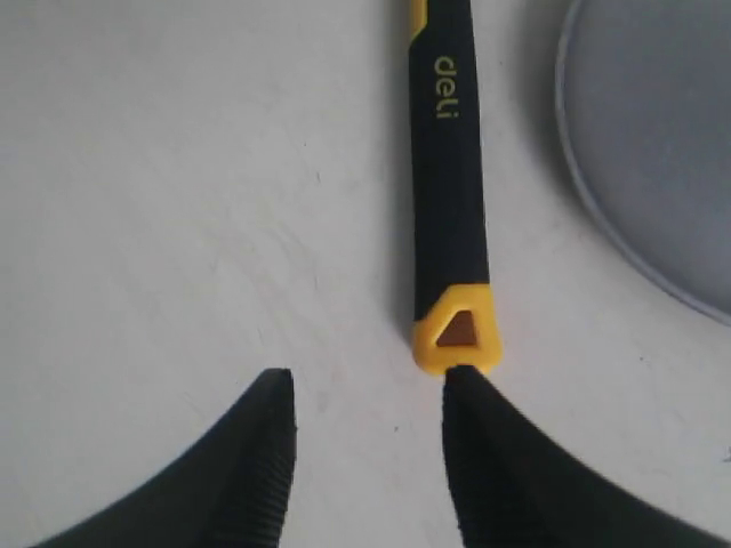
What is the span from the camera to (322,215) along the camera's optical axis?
260mm

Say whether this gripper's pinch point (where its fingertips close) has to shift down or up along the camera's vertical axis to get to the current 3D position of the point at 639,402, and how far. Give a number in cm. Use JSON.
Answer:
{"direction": "down", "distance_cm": 2.8}

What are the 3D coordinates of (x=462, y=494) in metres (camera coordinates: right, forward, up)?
(0.018, 0.104, -0.045)

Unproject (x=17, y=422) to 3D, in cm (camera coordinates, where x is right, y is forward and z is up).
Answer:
(-16.2, 26.6, -8.0)

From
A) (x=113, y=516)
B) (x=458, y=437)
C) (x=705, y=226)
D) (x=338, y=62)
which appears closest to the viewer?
(x=113, y=516)

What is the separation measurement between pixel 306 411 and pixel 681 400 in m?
0.156

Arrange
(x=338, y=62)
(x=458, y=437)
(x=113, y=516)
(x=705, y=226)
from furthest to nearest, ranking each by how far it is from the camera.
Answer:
1. (x=338, y=62)
2. (x=705, y=226)
3. (x=458, y=437)
4. (x=113, y=516)

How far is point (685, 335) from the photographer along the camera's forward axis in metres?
0.235

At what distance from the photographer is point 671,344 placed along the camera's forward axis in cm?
23.5

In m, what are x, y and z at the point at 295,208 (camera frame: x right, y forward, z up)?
(-0.032, 0.262, 0.020)

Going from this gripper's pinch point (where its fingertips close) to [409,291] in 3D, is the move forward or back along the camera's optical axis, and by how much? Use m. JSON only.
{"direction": "forward", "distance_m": 0.131}

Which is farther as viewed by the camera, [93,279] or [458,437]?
[93,279]

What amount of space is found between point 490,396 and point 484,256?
136 mm

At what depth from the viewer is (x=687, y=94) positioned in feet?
0.797

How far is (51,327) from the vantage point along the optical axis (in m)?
0.270

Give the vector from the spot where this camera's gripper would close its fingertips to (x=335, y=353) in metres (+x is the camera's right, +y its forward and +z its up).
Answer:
(-0.014, 0.132, -0.012)

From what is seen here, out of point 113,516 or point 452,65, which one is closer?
point 113,516

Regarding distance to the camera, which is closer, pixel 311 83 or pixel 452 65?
pixel 452 65

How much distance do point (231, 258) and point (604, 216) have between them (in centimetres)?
16.4

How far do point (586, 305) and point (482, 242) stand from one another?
54 millimetres

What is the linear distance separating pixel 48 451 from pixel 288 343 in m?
0.123

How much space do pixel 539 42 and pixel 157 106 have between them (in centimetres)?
18.3

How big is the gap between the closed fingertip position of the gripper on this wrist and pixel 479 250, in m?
0.124

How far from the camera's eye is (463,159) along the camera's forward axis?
23.3cm

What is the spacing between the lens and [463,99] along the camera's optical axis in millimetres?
236

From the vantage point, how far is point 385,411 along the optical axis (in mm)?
246

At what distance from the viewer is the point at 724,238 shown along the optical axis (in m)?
0.235
